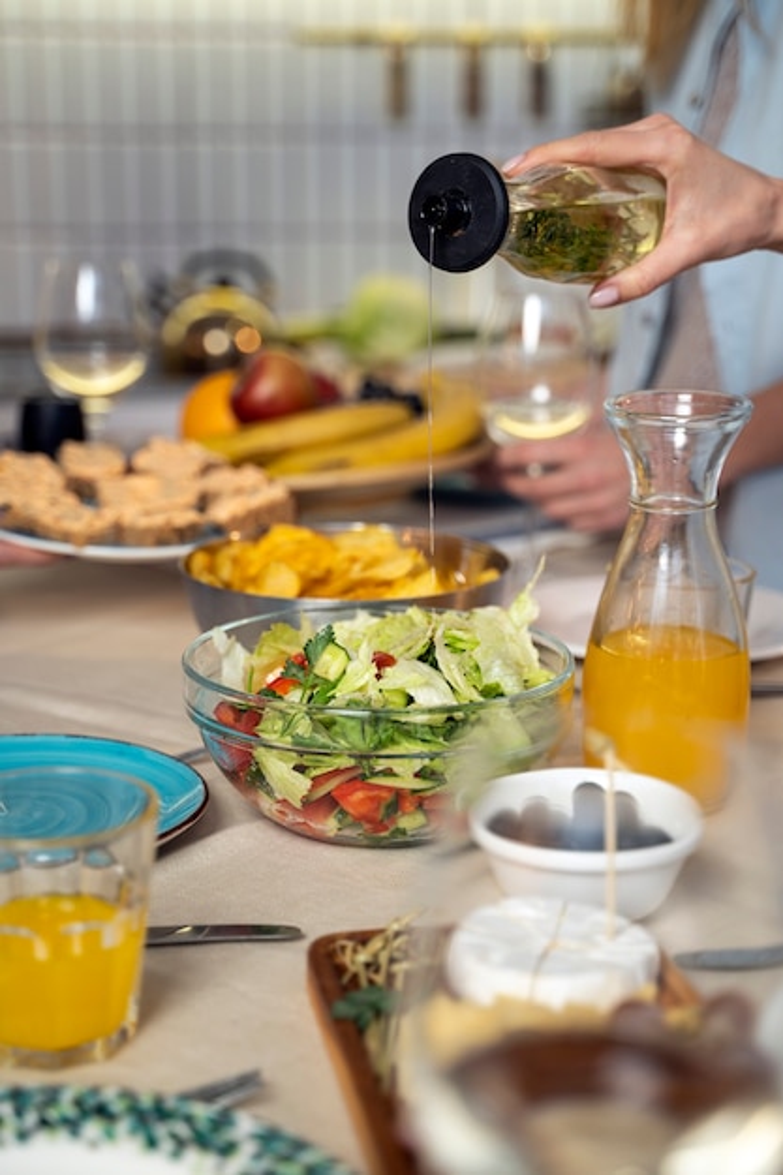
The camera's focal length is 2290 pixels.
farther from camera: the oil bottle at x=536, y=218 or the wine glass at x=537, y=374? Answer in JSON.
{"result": "wine glass"}
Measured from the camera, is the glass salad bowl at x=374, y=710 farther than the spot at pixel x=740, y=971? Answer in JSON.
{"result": true}
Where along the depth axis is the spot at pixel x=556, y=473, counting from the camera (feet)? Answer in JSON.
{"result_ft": 6.3}
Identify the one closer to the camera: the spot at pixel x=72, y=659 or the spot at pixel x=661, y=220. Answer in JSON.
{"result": "spot at pixel x=661, y=220"}
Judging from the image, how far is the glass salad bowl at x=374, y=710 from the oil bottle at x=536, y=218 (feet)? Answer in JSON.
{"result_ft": 1.1}
